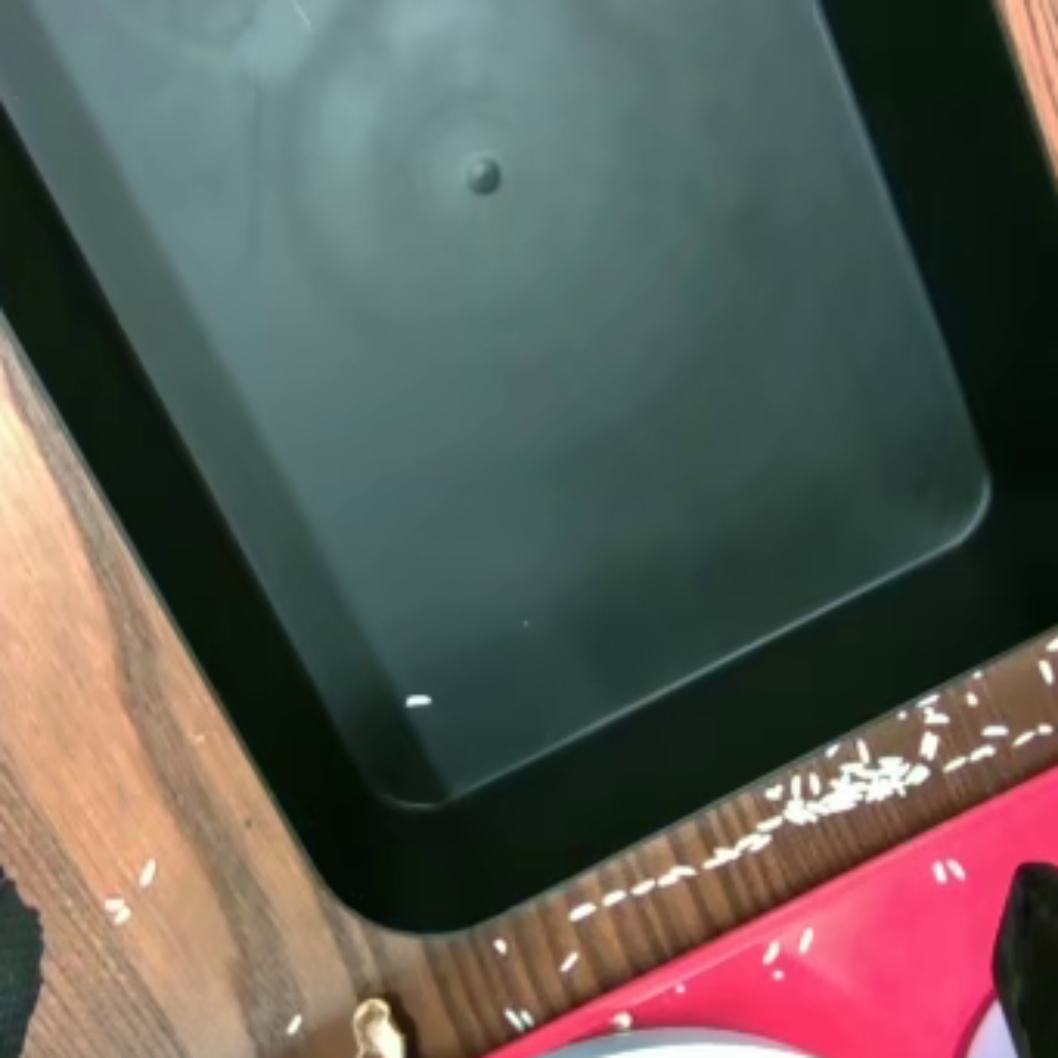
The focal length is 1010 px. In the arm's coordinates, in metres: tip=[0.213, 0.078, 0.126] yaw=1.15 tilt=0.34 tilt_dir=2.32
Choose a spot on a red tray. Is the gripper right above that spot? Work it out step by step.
Red tray: at (876, 1003)
Spot straight below the gripper: (427, 624)
Gap right in the picture ~ 0.117 m
Gap up in the picture ~ -0.104 m
Picture right, in the arm's axes = (cos(yaw), sin(yaw)) = (cos(1.15), sin(1.15)) = (0.408, 0.913)
Picture up, in the arm's axes = (-sin(yaw), cos(yaw)) = (-0.913, 0.408)
Move = gap right * picture right + gap up * picture up = 0.117 * (0.408, 0.913) + (-0.104) * (-0.913, 0.408) = (0.143, 0.064) m
New position = tip + move = (0.213, 0.078) + (0.143, 0.064) = (0.356, 0.142) m
Length of the move = sqrt(0.143**2 + 0.064**2) = 0.157 m
Lined up (within 0.02 m)? 0.157 >= 0.02, so no
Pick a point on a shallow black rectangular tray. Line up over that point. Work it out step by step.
Shallow black rectangular tray: at (553, 314)
Spot straight below the gripper: (427, 624)
Gap right in the picture ~ 0.028 m
Gap up in the picture ~ 0.068 m
Picture right, in the arm's axes = (cos(yaw), sin(yaw)) = (cos(1.15), sin(1.15)) = (0.408, 0.913)
Picture up, in the arm's axes = (-sin(yaw), cos(yaw)) = (-0.913, 0.408)
Move = gap right * picture right + gap up * picture up = 0.028 * (0.408, 0.913) + 0.068 * (-0.913, 0.408) = (-0.051, 0.053) m
New position = tip + move = (0.213, 0.078) + (-0.051, 0.053) = (0.162, 0.131) m
Length of the move = sqrt((-0.051)**2 + 0.053**2) = 0.074 m
Lined up before the move (within 0.02 m)? 0.074 >= 0.02, so no
